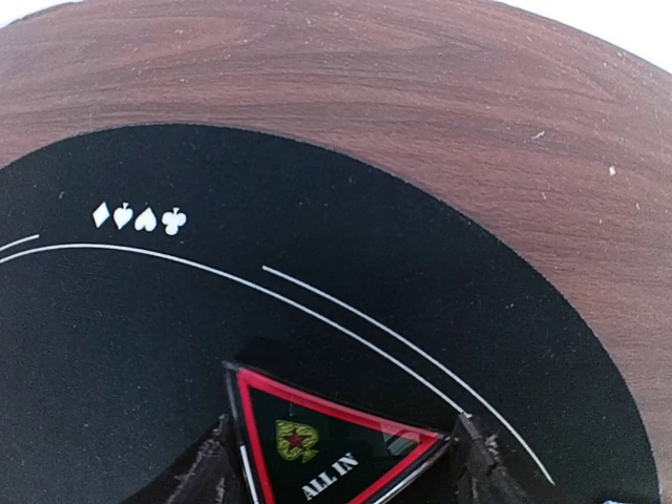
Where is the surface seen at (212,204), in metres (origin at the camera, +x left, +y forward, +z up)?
(0.043, 0.114, 0.015)

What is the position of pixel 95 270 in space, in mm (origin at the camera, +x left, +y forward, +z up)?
(88, 107, -8)

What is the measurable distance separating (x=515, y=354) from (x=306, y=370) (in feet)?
0.217

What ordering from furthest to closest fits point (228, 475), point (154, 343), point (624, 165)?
point (624, 165) → point (154, 343) → point (228, 475)

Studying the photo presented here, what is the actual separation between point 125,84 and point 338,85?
3.90 inches

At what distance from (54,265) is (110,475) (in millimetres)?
81

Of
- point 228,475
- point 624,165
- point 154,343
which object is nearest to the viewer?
point 228,475

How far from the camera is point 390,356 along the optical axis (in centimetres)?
10.2

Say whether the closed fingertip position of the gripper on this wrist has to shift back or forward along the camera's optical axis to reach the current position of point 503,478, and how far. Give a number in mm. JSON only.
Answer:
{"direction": "back", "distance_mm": 34}

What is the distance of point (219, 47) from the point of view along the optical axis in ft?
0.447

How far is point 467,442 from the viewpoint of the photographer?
0.079 metres

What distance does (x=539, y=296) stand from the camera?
107mm

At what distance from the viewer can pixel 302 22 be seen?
14.0cm

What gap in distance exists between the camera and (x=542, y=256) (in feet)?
0.368

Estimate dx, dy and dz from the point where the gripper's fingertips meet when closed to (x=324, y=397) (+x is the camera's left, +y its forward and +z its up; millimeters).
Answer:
(6, 4, 12)

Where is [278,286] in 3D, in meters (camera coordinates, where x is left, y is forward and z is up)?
(0.019, 0.107, -0.011)

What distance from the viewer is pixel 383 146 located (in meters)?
0.122

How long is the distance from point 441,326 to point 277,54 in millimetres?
124

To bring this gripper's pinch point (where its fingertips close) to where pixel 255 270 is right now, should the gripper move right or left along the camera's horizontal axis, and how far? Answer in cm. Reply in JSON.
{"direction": "left", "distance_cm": 2.8}

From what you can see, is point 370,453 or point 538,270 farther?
point 538,270

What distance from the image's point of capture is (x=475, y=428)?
0.263 ft

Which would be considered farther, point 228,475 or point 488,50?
point 488,50

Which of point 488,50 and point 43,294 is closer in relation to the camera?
point 43,294

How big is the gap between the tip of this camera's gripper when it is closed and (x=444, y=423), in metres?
0.030

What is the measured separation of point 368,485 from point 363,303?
0.055m

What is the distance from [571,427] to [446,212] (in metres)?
0.088

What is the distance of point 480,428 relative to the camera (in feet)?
0.262
